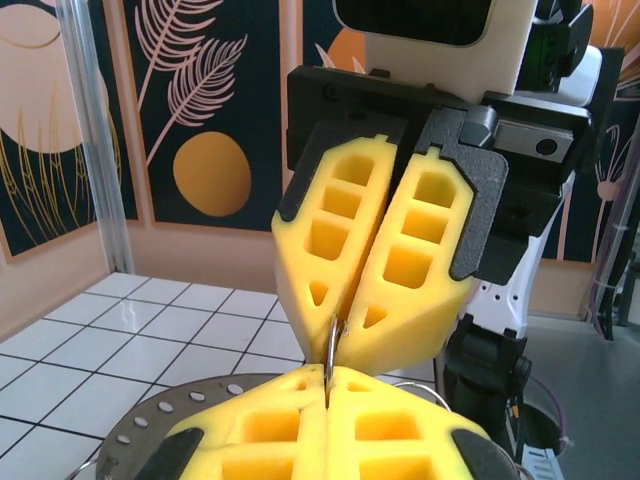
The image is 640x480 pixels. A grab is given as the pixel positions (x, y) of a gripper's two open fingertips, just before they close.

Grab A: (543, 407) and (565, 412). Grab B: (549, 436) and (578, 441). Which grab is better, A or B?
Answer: A

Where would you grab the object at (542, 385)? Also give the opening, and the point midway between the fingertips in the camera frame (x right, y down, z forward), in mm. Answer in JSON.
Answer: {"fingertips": [[543, 409], [566, 412]], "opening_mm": 28, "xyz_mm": [319, 227, 527]}

